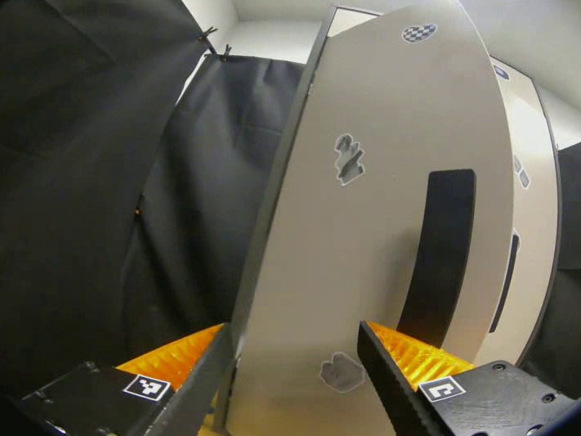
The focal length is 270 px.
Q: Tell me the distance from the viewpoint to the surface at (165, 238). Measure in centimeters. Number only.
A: 79.3
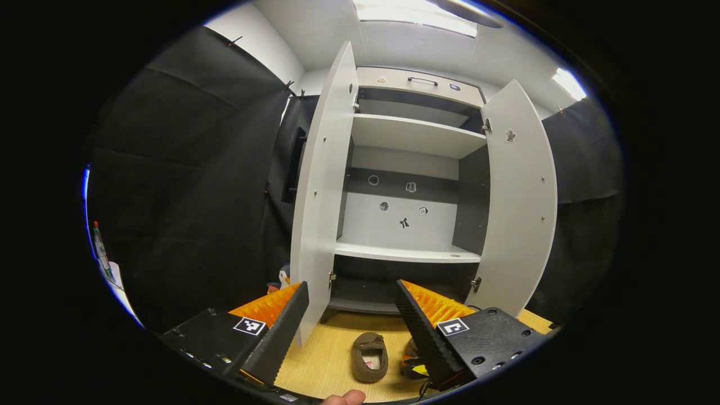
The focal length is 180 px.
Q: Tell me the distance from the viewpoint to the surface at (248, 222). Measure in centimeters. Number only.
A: 82.9
